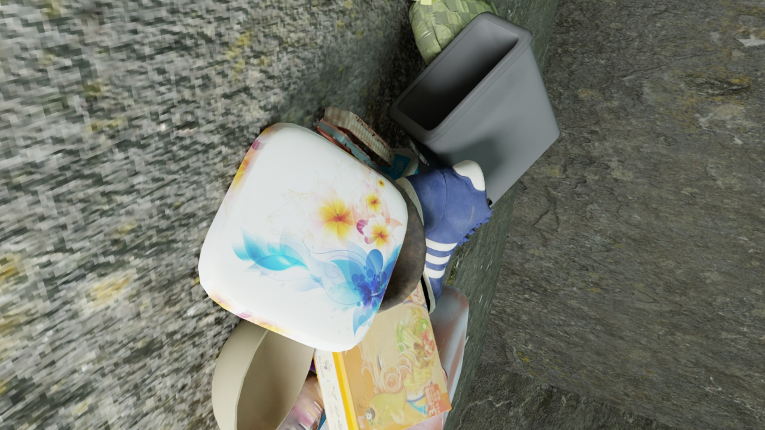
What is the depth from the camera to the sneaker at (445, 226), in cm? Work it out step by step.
Opposite edges: (399, 178), (432, 311)
Real size across the view ≈ 18.4 cm
Apparent size = √((432 - 399)² + (311 - 178)²) = 137 px
Focal length ≈ 550 px
Depth = focal length × real size / apparent size = 550 × 18.4 / 137 = 73.9 cm
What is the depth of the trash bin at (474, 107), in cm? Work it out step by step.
Opposite edges: (530, 32), (420, 144)
Real size across the view ≈ 22.2 cm
Apparent size = √((530 - 420)² + (144 - 32)²) = 157 px
Depth = focal length × real size / apparent size = 550 × 22.2 / 157 = 77.8 cm
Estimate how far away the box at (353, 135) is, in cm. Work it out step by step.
Opposite edges: (323, 115), (394, 157)
Real size across the view ≈ 10.1 cm
Apparent size = √((394 - 323)² + (157 - 115)²) = 82 px
Depth = focal length × real size / apparent size = 550 × 10.1 / 82 = 67.7 cm
